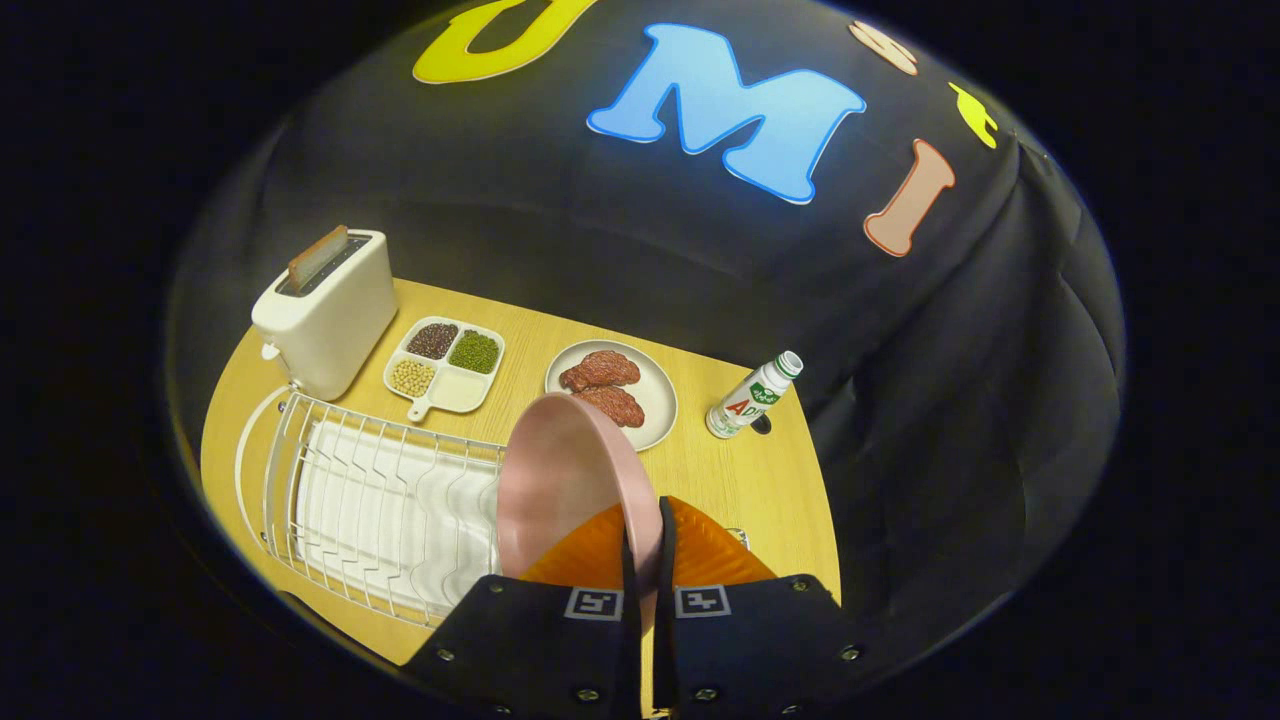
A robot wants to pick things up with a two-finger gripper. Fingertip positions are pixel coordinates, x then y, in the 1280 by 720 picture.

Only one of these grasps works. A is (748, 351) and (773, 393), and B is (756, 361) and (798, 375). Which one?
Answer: B

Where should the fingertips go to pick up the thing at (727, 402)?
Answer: [[766, 356], [793, 390]]

